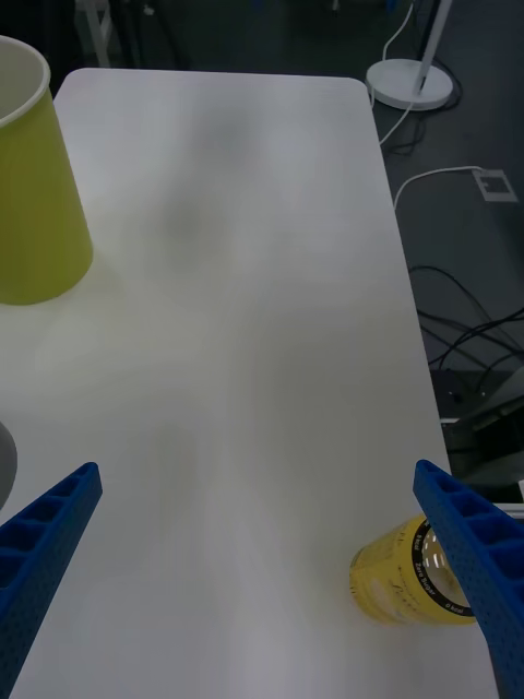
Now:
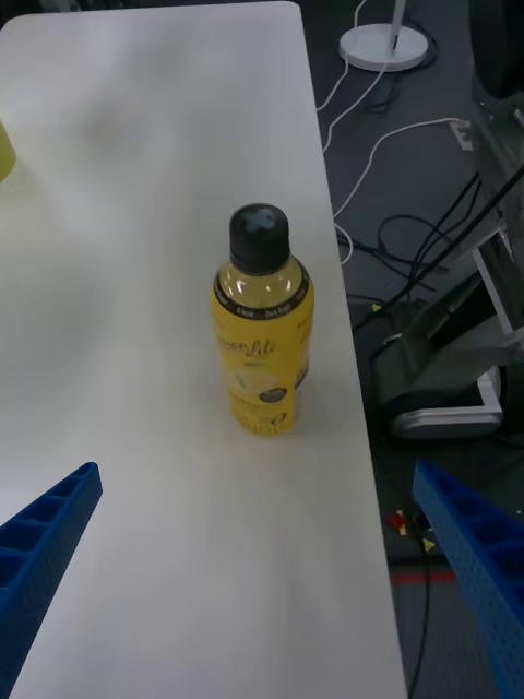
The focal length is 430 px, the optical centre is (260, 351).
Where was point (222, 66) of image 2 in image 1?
[295, 151]
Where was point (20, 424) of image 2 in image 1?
[130, 591]
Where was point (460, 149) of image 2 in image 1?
[482, 200]
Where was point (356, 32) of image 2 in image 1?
[383, 65]
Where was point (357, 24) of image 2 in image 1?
[385, 58]
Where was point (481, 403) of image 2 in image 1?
[522, 501]
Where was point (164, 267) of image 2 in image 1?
[260, 403]
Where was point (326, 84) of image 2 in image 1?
hidden
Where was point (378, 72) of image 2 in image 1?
[404, 110]
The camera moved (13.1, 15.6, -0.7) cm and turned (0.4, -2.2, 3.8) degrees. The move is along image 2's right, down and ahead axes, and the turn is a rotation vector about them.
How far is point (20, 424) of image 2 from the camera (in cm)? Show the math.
Match in image 1: (130, 591)
Lens distortion: small
With the camera's turn undone = (130, 591) rotated by (-0.4, 2.2, -3.8) degrees = (163, 600)
Shift in y = 600 − 424 = 176 px
Pixels from centre = 600 − 351 = 249 px
Depth = (focal length × move down − pixels from centre × move ahead) / shift = (430 × 15.6 − 249 × (-0.7)) / 176 = (6708 − (-174.3)) / 176 = 6882.3 / 176 = 39.1 cm
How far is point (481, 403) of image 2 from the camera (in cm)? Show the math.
Match in image 1: (522, 501)
Lens distortion: small
With the camera's turn undone = (522, 501) rotated by (-0.4, 2.2, -3.8) degrees = (556, 489)
Shift in y = 489 − 403 = 86 px
Pixels from centre = 489 − 351 = 138 px
Depth = (focal length × move down − pixels from centre × move ahead) / shift = (430 × 15.6 − 138 × (-0.7)) / 86 = (6708 − (-96.6)) / 86 = 6804.6 / 86 = 79.1 cm
